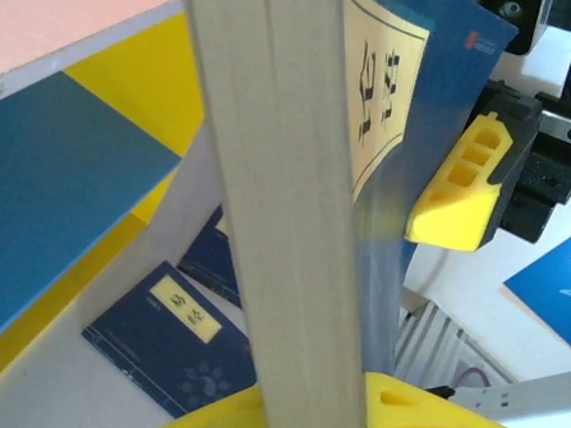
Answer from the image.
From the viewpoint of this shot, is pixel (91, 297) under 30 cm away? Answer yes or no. no
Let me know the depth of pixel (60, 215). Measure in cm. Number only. 45.7
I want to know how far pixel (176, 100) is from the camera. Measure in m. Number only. 0.535
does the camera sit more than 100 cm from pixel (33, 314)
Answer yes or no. no
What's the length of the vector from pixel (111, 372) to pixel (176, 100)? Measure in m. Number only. 0.295
